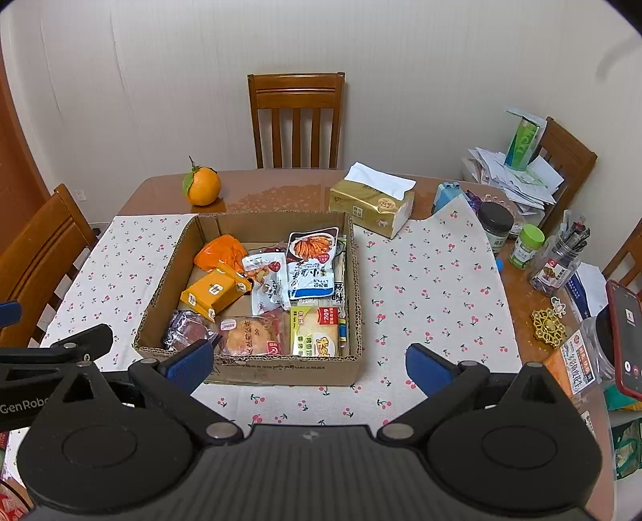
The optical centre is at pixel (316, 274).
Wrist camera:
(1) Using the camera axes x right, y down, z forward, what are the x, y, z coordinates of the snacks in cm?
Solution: (-4.4, 2.4, 39.6)
